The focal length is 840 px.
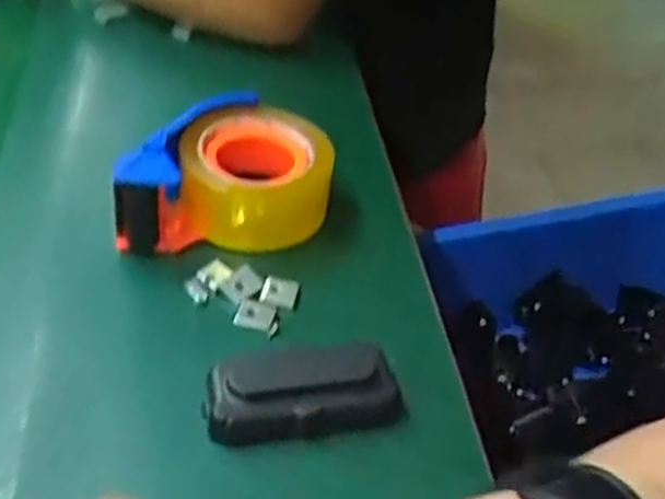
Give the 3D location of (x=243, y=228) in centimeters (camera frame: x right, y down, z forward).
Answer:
(-6.1, -1.4, 57.1)

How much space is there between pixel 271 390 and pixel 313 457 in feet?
0.156

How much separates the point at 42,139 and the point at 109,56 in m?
0.113

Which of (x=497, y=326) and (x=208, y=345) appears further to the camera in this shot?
(x=497, y=326)

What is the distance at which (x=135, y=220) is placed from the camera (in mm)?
539

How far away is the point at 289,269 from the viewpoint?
0.572 m

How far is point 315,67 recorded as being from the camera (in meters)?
0.714

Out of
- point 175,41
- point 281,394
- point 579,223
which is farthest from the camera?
point 579,223

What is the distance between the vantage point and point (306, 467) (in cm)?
47.3

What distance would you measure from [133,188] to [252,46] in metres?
0.261

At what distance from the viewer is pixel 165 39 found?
0.788 meters

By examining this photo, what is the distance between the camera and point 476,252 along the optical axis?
922 mm

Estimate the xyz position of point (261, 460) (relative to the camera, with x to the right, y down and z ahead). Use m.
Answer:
(-0.039, 0.117, 0.470)

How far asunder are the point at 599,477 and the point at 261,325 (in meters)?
0.260

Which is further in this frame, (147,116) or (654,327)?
(654,327)

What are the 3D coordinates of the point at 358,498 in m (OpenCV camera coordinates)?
(0.015, 0.142, 0.483)

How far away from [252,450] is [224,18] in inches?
16.51

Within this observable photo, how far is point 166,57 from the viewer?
0.785m

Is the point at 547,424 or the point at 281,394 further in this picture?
the point at 547,424

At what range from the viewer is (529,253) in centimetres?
93.3

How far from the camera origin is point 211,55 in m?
0.762

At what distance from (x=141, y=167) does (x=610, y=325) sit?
59.5cm

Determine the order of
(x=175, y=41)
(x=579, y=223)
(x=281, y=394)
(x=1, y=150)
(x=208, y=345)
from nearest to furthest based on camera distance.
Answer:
(x=281, y=394) → (x=208, y=345) → (x=1, y=150) → (x=175, y=41) → (x=579, y=223)
